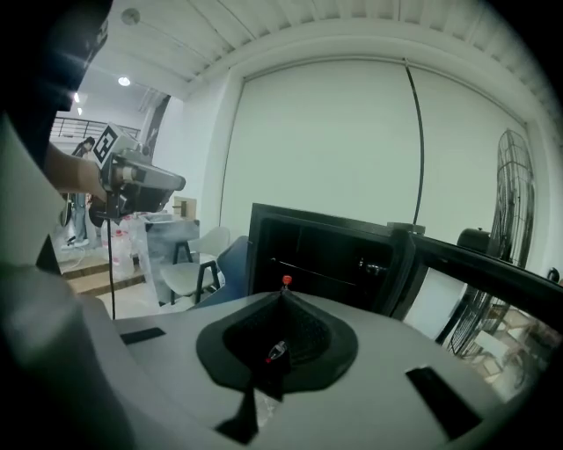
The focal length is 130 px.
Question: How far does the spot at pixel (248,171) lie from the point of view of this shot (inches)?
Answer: 46.0 in

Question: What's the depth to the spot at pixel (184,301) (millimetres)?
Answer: 1046 mm

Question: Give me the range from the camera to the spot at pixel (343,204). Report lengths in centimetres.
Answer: 86.3 cm

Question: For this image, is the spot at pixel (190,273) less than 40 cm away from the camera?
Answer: nope

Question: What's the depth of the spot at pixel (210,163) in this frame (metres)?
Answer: 1.151 m

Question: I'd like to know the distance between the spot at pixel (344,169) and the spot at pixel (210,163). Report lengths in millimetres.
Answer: 1198 mm

